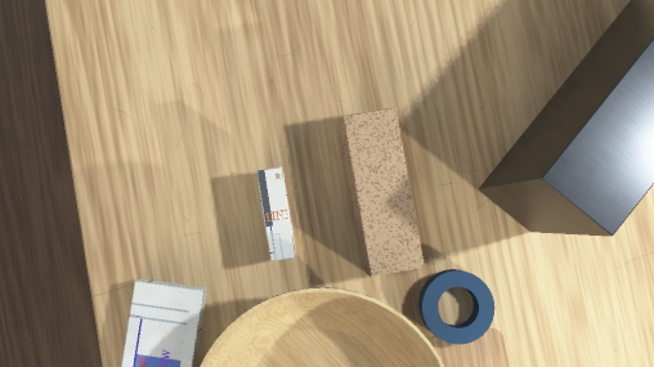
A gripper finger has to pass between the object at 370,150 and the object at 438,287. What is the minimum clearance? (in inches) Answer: 0.7 inches
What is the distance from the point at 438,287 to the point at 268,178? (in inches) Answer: 6.3 inches
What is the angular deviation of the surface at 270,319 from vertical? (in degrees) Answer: 38 deg
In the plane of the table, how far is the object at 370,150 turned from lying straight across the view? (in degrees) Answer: 80 deg
